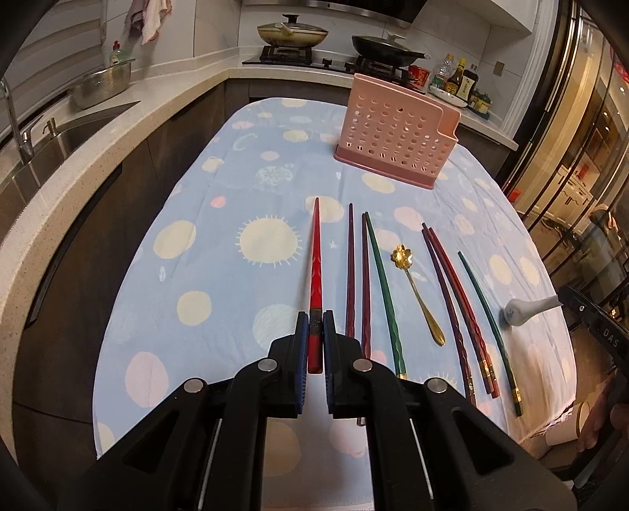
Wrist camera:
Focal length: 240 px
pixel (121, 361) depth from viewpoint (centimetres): 14.6
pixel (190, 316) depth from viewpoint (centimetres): 18.8
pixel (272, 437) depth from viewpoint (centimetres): 14.0
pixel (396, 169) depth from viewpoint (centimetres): 36.9
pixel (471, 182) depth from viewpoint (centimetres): 45.4
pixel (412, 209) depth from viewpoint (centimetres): 33.2
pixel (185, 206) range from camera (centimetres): 26.5
